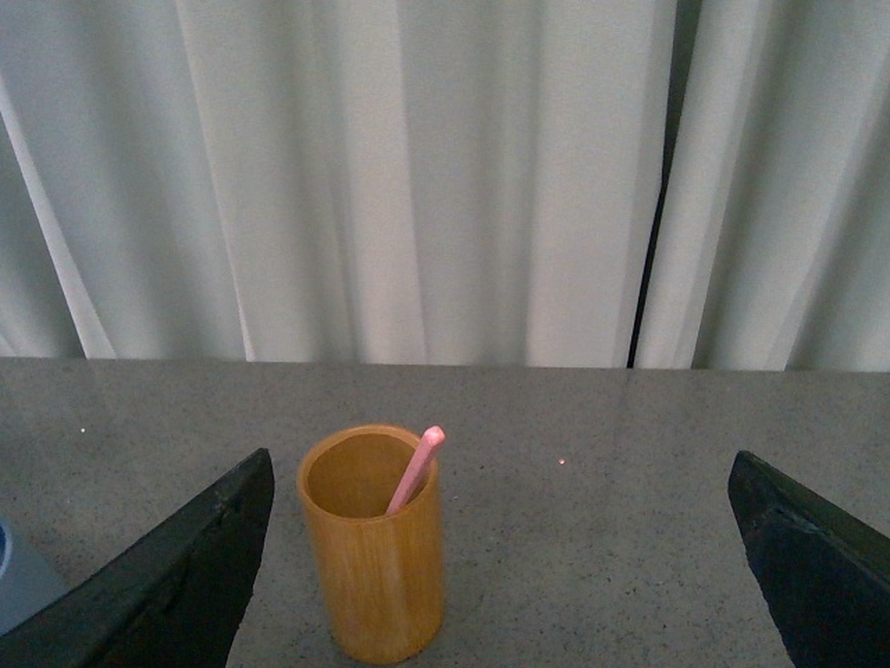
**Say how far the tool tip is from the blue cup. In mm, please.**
339 millimeters

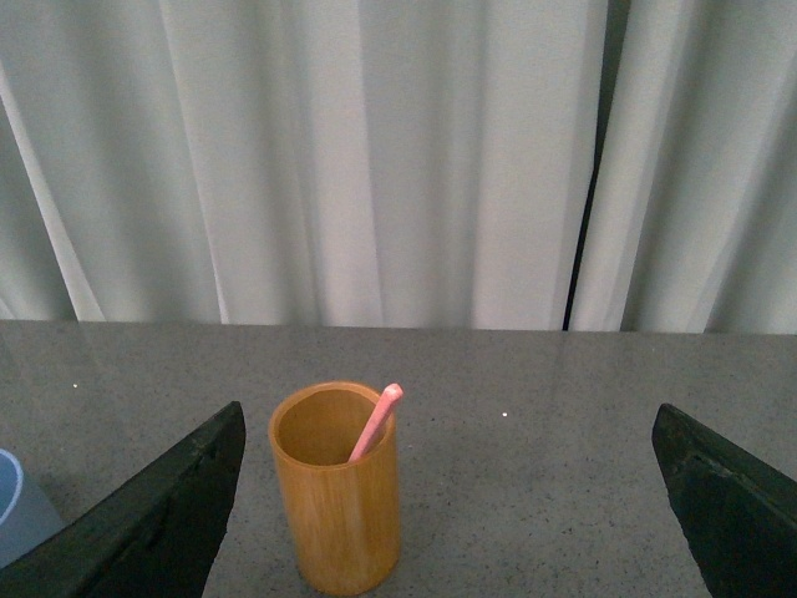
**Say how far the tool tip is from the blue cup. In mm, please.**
334 millimeters

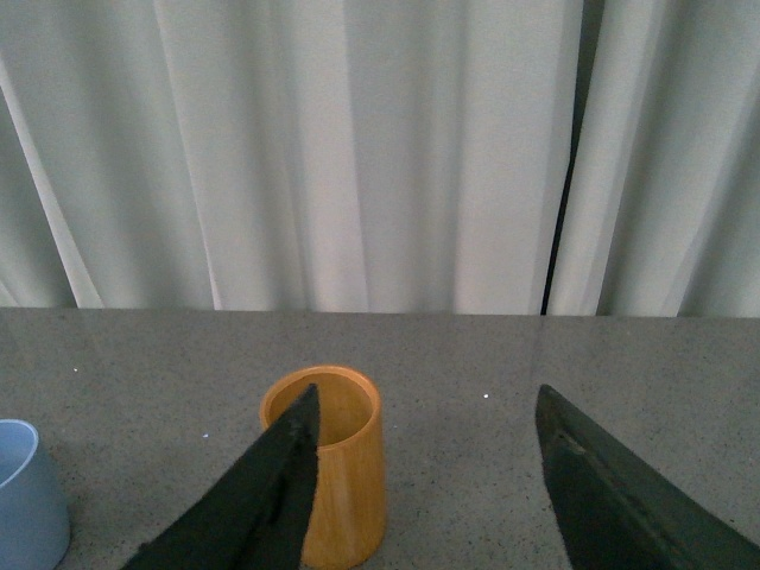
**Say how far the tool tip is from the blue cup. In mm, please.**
337 millimeters

